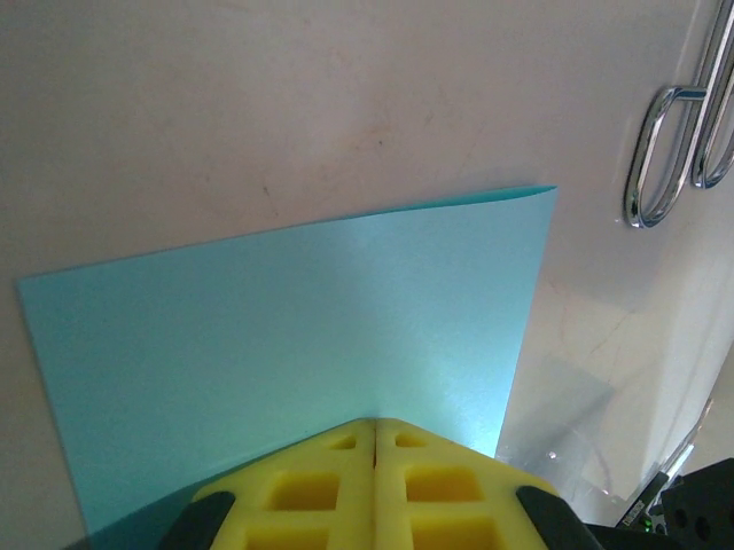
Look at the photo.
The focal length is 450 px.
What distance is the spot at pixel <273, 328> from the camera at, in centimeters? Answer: 6.8 centimeters
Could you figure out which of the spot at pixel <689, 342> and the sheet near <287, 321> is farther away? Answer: the spot at pixel <689, 342>
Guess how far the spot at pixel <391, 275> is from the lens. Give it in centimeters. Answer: 8.2 centimeters
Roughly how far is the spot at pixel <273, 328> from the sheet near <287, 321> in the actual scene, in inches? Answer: 0.1 inches
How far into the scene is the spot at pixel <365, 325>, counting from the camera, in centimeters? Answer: 8.2 centimeters
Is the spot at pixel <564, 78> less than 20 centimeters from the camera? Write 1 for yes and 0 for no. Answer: 1
